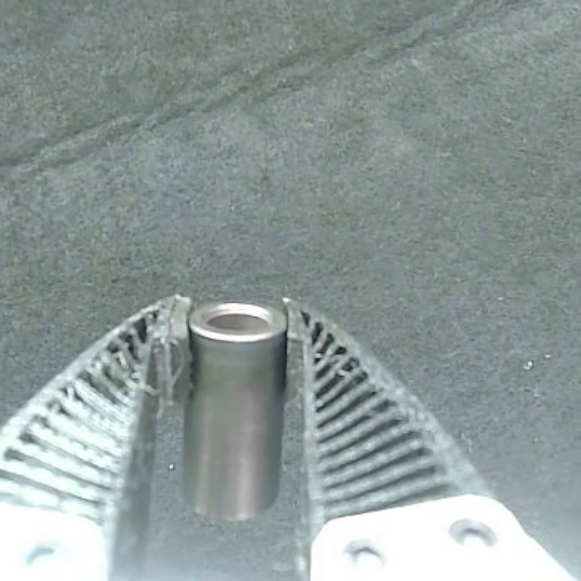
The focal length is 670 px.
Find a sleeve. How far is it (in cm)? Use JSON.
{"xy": [232, 439], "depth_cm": 12.3}
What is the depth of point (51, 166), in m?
0.230
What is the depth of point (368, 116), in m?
0.211
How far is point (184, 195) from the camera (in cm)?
21.8
